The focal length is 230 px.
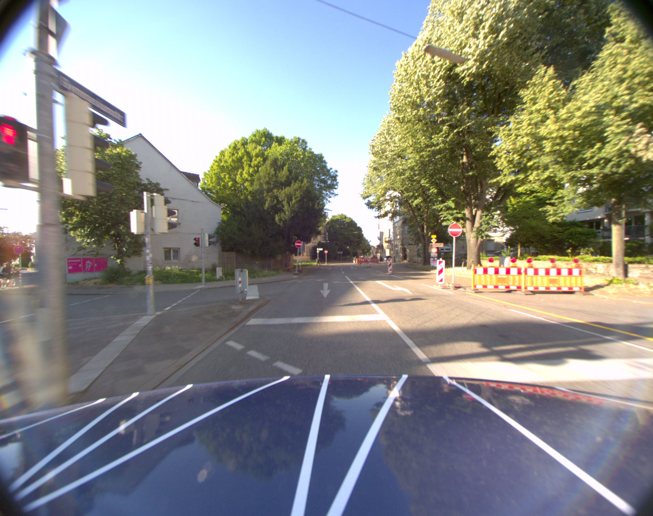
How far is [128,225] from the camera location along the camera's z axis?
5.88m

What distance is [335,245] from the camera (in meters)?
70.8

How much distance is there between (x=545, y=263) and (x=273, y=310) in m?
18.3

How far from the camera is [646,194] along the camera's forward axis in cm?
804

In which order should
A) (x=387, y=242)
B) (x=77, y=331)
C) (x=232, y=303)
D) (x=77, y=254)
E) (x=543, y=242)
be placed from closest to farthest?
1. (x=77, y=331)
2. (x=232, y=303)
3. (x=77, y=254)
4. (x=543, y=242)
5. (x=387, y=242)

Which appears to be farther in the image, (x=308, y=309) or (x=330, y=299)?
(x=330, y=299)

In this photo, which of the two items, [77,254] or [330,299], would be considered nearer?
[330,299]

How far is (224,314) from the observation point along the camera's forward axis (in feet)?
21.4

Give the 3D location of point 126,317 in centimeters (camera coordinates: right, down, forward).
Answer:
(-626, 175, 712)

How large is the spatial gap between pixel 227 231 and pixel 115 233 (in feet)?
27.3

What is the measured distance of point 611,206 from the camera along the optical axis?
899 centimetres

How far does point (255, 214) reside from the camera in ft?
66.2

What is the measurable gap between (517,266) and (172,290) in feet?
78.2

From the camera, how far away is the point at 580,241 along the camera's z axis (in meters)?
23.0

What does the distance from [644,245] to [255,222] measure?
34529 millimetres

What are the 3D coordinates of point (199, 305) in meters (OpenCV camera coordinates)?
(-4.79, 1.69, 8.54)

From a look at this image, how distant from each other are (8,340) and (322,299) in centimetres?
792

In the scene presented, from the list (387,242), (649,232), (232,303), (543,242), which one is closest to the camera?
(232,303)

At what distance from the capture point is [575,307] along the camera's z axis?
7026 millimetres

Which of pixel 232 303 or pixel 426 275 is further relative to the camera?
pixel 426 275

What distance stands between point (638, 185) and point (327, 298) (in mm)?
11730

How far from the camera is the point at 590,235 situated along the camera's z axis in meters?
22.9

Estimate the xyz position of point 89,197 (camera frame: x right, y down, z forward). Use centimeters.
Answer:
(-273, -72, 263)
